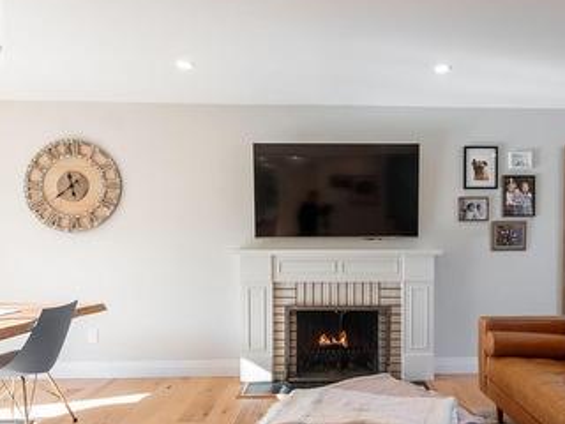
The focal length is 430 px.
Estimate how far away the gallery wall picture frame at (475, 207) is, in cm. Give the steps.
Edge pixels: (457, 208), (489, 208)
Physical size: about 28.1 cm
Size in pixels = 489 - 457 = 32 px
Distance = focal length * physical size / size in pixels = 430 * 28.1 / 32 = 377.6 cm
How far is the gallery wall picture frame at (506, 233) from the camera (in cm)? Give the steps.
Edge pixels: (490, 235), (527, 235)
Physical size: about 32.0 cm
Size in pixels = 527 - 490 = 37 px
Distance = focal length * physical size / size in pixels = 430 * 32.0 / 37 = 371.9 cm
